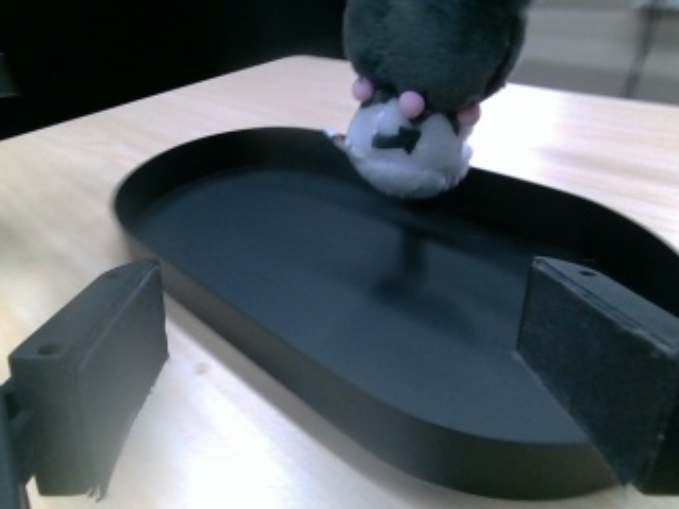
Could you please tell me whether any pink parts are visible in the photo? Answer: Yes, there are small pink balls visible near the top of the photo.
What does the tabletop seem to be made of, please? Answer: Light-coloured wood or wood laminate
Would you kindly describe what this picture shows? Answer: A fuzzy dark and white object with small pink balls is at the far edge of a black oval tray on a light wooden table, with two dark gripper fingers in the foreground.
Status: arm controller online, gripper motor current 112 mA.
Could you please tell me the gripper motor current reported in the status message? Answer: The reported gripper motor current is 112 mA.
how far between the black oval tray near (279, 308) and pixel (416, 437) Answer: approximately 9.6cm
